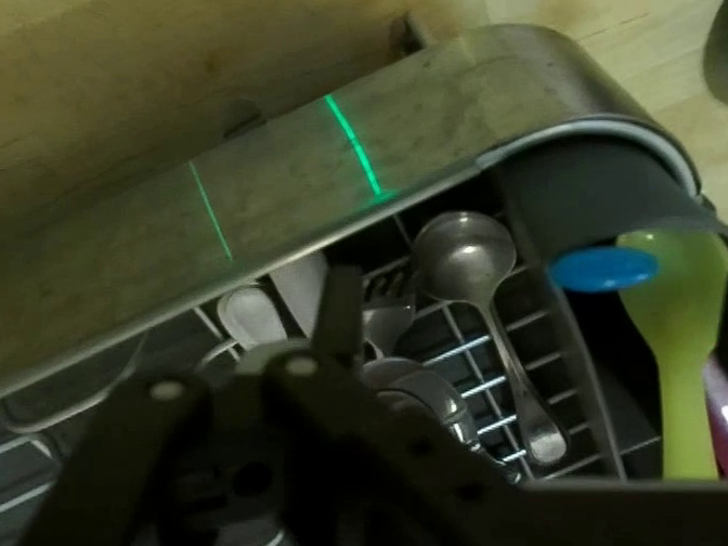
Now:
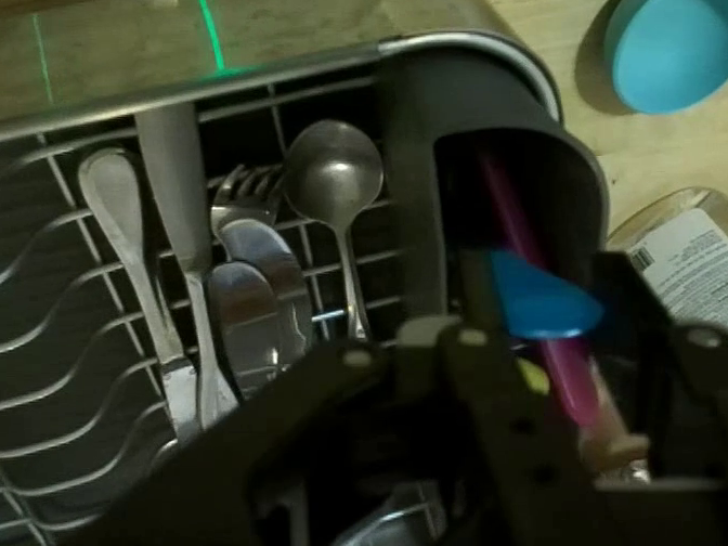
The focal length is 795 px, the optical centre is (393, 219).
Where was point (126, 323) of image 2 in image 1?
hidden
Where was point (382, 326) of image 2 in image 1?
[549, 383]
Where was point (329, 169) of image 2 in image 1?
[459, 254]
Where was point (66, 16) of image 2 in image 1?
[171, 183]
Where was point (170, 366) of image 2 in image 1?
hidden
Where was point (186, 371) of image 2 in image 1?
hidden
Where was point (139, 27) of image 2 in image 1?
[238, 183]
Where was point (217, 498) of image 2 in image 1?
on the gripper
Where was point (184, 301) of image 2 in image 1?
hidden
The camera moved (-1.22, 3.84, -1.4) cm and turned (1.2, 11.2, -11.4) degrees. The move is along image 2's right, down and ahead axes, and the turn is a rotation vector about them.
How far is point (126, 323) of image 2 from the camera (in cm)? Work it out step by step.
Same point in image 1: hidden, so can't triangulate
Depth ≈ 35.4 cm
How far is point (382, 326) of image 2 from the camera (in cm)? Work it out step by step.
Same point in image 1: (549, 383)
Lens distortion: small
With the camera's turn undone = (549, 383) rotated by (-1.2, -11.2, 11.4) degrees = (356, 410)
Parallax in y = 410 − 326 = 84 px
Pixels from centre = 410 − 219 = 191 px
Depth = (focal length × move down − pixels from centre × move ahead) ÷ parallax = (795 × 3.84 − 191 × (-1.4)) ÷ 84 = (3052.8 − (-267.4)) ÷ 84 = 3320.2 ÷ 84 = 39.5 cm
